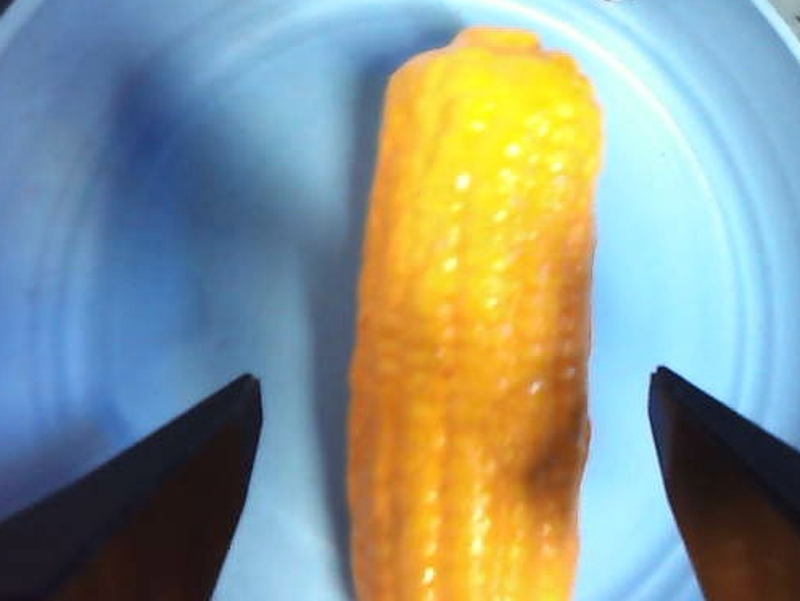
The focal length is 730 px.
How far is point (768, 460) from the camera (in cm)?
9.0
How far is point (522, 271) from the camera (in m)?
0.155
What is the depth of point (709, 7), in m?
0.188
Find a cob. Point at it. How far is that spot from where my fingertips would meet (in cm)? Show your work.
Where the fingertips would meet: at (463, 390), depth ≈ 12.3 cm
Cob: at (470, 345), depth ≈ 15.2 cm
Forward = object depth − fingertip depth = 15.2 − 12.3 = 2.9 cm
Right of the fingertips ≈ 0.2 cm
Down from the fingertips ≈ -0.2 cm
Straight-line distance = √(forward² + right² + down²) = √(2.9² + 0.2² + (-0.2)²) = 2.9 cm
